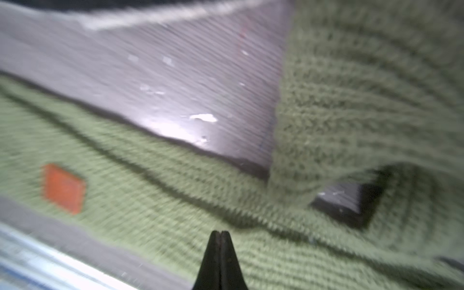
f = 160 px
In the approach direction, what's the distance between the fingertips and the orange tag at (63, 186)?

about 2.7 cm

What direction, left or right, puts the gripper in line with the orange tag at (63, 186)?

left

